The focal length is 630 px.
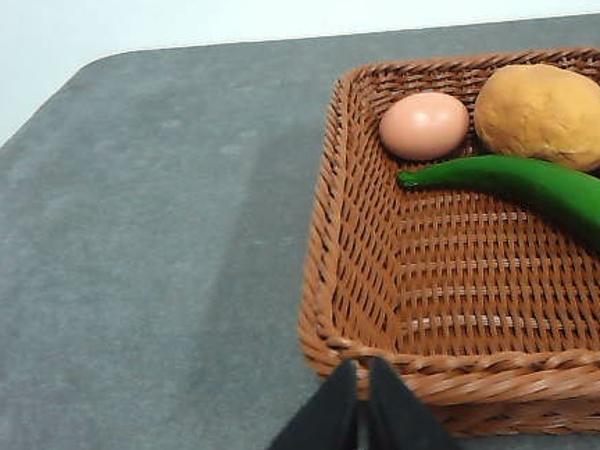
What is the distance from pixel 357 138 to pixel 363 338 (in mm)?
151

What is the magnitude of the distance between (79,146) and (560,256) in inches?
14.84

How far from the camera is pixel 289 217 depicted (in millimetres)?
393

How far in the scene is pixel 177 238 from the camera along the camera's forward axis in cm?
38.9

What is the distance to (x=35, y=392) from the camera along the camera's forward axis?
0.969ft

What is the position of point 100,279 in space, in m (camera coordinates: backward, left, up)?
(-0.362, 0.109, -0.030)

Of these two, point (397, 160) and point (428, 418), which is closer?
point (428, 418)

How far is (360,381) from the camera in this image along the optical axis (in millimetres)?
191

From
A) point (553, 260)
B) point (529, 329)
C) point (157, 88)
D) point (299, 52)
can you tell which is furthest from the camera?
point (299, 52)

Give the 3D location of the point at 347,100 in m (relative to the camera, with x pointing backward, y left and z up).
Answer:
(-0.387, -0.029, 0.077)

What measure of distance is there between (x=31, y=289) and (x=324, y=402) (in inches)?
11.83

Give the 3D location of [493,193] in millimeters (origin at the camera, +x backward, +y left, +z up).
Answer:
(-365, -115, 19)

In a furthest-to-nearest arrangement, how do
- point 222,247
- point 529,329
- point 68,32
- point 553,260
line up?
1. point 68,32
2. point 222,247
3. point 553,260
4. point 529,329

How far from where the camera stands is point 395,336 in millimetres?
279

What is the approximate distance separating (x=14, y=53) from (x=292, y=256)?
0.527 meters

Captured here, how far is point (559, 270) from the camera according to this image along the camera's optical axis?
303 mm

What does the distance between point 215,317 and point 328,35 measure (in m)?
0.468

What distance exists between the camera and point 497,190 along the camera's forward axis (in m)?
0.353

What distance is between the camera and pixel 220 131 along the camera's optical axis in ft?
1.690

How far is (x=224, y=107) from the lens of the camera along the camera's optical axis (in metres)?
0.561

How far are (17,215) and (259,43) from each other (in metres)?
0.365

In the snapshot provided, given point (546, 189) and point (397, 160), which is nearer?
point (546, 189)

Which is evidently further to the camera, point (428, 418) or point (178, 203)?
point (178, 203)
